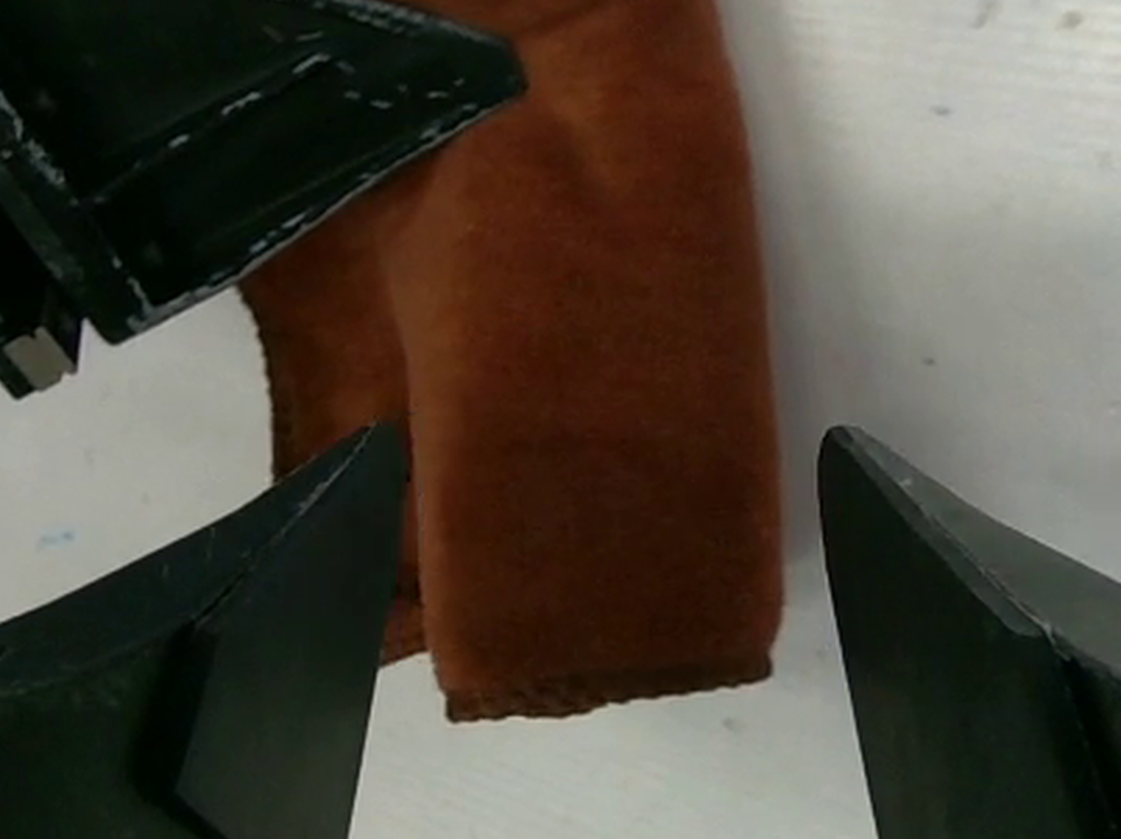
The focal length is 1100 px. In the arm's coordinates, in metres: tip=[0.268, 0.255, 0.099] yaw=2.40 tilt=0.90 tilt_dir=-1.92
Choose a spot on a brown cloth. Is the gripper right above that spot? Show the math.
Brown cloth: at (545, 302)
Where the gripper would land: (722, 410)
Error right in the image ≈ -0.030 m
Error up in the image ≈ 0.019 m
Image right, in the arm's axes = (cos(yaw), sin(yaw)) = (cos(2.40), sin(2.40)) = (-0.737, 0.675)
Image up, in the arm's axes = (-sin(yaw), cos(yaw)) = (-0.675, -0.737)
Move = error right · image right + error up · image up = -0.030 · (-0.737, 0.675) + 0.019 · (-0.675, -0.737) = (0.009, -0.034) m
Goal = tip + move = (0.268, 0.255) + (0.009, -0.034) = (0.277, 0.221) m
Length of the move = √(0.009² + (-0.034)²) = 0.035 m
Lined up (within 0.02 m)? 0.035 ≥ 0.02, so no
